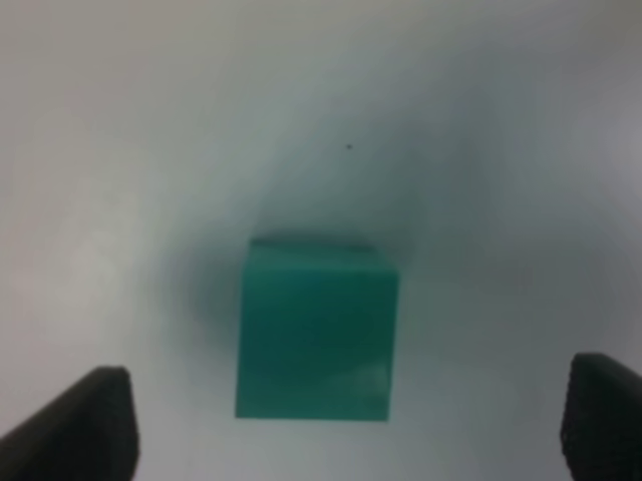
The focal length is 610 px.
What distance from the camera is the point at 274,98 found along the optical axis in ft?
0.580

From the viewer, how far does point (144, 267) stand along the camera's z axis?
0.583 ft

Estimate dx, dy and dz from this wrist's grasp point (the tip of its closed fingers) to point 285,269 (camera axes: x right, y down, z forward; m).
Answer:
(-0.012, -0.023, 0.026)

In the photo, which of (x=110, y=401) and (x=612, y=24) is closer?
(x=110, y=401)

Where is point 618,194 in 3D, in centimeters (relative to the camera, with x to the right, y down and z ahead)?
(9.1, -1.4, 19.0)

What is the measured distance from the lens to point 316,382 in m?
0.148

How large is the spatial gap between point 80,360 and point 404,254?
0.328 ft

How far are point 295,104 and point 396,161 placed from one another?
3.4cm

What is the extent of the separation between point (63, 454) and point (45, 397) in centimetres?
9.8

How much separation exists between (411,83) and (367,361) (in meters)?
0.083

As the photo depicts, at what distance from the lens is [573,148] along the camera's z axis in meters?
0.187

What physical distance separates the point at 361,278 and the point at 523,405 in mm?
82

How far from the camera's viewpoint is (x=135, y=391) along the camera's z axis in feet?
0.594

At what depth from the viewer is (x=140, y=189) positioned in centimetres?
17.6

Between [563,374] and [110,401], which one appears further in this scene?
[563,374]

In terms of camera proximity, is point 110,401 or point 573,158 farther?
point 573,158

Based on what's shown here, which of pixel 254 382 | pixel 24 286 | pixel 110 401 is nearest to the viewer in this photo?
pixel 110 401

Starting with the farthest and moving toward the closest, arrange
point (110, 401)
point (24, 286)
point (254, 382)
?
point (24, 286) → point (254, 382) → point (110, 401)

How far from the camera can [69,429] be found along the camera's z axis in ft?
0.308

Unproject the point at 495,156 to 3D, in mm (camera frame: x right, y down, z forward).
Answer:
(52, -25, 185)

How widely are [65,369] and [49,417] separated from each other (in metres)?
0.089

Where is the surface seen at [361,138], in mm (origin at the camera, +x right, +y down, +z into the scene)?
(11, -30, 180)

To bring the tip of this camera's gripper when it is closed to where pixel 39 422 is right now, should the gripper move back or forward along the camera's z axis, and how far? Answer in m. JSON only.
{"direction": "back", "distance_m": 0.025}

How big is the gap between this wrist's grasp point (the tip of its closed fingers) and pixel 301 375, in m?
0.028

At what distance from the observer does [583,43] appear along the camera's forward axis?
184 mm

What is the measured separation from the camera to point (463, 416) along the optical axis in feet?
0.630

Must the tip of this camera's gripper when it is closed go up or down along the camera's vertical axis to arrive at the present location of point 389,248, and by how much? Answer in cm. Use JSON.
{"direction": "up", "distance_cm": 2.8}
